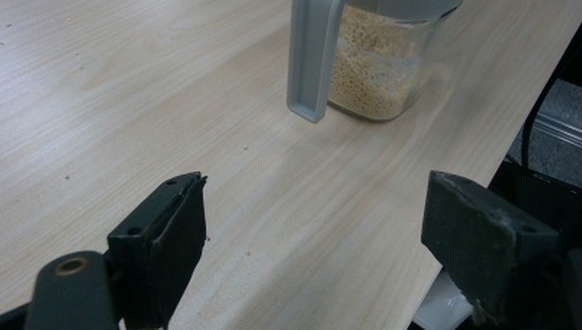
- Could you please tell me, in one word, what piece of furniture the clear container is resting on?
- Table
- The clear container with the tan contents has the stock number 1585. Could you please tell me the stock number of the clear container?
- The clear container's stock number is 1585.
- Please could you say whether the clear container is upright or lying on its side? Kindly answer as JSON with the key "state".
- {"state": "upright"}
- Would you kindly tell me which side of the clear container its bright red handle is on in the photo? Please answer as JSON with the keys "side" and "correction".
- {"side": "left", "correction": "The handle is grey, not bright red."}
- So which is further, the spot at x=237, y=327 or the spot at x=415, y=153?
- The spot at x=415, y=153
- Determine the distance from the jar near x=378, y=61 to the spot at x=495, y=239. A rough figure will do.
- 0.12 m
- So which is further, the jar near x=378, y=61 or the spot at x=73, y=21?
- The spot at x=73, y=21
